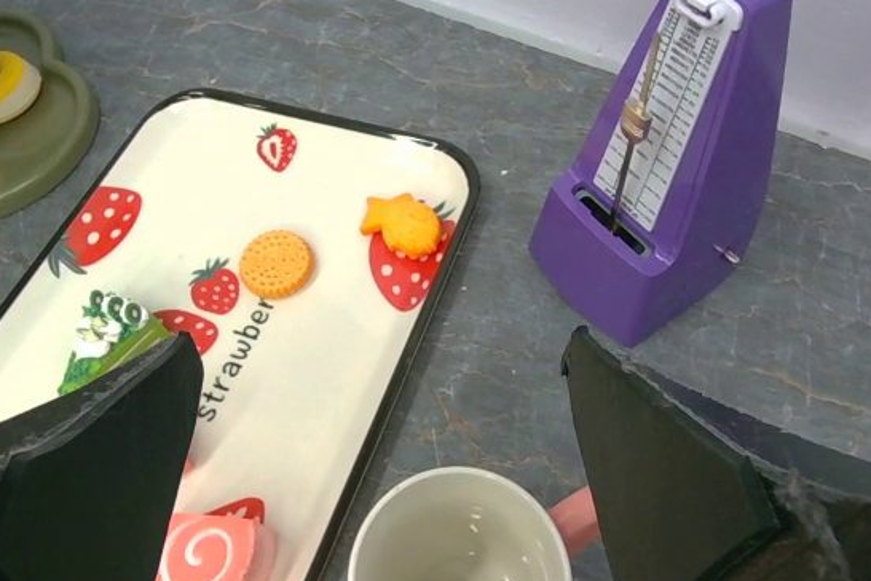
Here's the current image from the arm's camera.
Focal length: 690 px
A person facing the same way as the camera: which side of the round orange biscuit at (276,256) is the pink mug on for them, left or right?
right
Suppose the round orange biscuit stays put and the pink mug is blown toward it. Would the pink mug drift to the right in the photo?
no
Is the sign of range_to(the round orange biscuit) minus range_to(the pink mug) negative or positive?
positive
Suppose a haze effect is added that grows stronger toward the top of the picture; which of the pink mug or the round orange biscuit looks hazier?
the round orange biscuit
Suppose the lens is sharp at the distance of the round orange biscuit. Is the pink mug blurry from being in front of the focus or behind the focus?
in front of the focus
